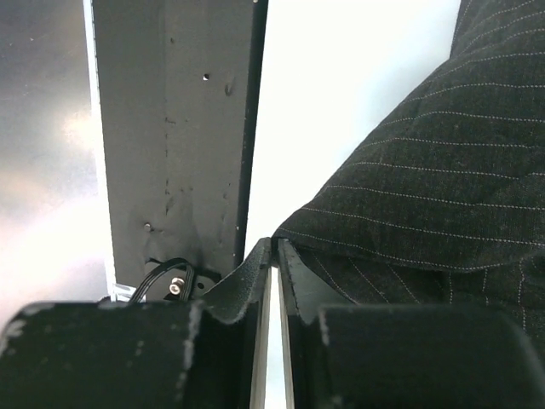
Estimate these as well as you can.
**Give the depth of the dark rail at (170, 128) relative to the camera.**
0.246 metres

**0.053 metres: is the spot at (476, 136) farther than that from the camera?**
yes

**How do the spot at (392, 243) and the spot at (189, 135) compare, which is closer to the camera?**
the spot at (392, 243)

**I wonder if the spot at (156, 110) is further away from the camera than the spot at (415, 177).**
yes

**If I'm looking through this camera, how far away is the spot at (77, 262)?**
0.326 metres

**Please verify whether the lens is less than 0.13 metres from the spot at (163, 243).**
no

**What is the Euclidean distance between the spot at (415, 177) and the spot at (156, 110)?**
0.193 metres

